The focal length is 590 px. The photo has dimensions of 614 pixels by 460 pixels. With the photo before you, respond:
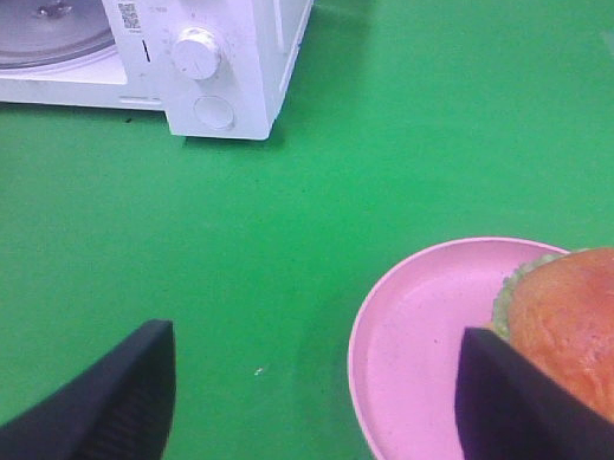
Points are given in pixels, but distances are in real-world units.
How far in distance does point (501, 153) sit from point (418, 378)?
238 millimetres

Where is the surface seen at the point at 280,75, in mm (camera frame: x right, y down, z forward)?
(-24, -146, 554)

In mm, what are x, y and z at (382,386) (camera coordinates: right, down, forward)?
(48, 100, 380)

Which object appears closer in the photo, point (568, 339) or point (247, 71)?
point (568, 339)

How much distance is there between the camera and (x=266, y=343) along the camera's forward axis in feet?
1.357

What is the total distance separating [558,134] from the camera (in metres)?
0.534

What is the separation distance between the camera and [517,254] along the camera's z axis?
16.78 inches

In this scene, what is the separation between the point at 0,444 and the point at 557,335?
0.287 m

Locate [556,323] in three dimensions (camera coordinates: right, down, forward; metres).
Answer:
(0.129, 0.048, 0.307)

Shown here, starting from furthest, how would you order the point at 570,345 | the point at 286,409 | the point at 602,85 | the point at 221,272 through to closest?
the point at 602,85 > the point at 221,272 > the point at 286,409 > the point at 570,345

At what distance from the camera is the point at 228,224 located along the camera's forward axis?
0.490m

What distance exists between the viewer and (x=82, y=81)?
20.33 inches

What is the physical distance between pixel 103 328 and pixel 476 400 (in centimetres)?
36.8

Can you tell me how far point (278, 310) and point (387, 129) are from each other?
0.718ft

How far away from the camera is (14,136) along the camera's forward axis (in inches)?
22.97

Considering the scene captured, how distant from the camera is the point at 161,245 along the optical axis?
48.0 centimetres

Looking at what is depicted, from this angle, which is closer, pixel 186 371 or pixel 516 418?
pixel 516 418

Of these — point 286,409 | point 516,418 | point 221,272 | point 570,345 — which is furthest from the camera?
point 221,272

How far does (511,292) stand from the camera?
0.345m

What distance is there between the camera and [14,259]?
1.576ft

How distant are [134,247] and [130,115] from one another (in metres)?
0.175

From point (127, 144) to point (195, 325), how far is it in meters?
0.221
